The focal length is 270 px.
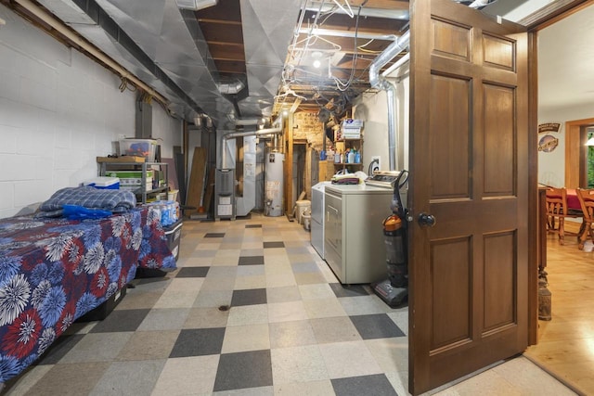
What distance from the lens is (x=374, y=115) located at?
4332 millimetres

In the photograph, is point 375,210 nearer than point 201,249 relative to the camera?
Yes

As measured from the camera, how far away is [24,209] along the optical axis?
2195 mm

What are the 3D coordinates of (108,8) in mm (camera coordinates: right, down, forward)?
(-1286, -1289, 1858)

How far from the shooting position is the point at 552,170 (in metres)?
6.04

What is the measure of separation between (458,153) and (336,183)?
6.77 feet

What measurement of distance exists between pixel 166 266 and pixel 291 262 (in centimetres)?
141

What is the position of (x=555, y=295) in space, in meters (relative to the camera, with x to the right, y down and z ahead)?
(2.41, 0.91, 2.54)

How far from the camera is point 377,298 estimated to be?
2.47 meters

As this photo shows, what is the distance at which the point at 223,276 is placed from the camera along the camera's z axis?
294 centimetres

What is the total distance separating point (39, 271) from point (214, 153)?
6.15 meters

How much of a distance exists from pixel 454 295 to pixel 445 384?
479mm

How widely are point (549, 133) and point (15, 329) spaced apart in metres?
8.61

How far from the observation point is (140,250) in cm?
253

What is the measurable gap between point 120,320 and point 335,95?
4856 mm

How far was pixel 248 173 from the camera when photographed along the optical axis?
655cm

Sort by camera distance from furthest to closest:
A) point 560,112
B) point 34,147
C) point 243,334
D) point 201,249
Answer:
1. point 560,112
2. point 201,249
3. point 34,147
4. point 243,334

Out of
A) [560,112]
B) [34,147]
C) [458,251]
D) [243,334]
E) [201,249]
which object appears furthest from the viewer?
[560,112]

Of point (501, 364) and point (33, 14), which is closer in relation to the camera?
point (501, 364)

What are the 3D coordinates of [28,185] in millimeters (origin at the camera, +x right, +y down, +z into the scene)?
(-2183, -106, 2219)

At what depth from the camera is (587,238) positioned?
4566mm

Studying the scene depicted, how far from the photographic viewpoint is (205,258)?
11.6 ft

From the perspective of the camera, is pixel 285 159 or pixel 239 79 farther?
pixel 285 159
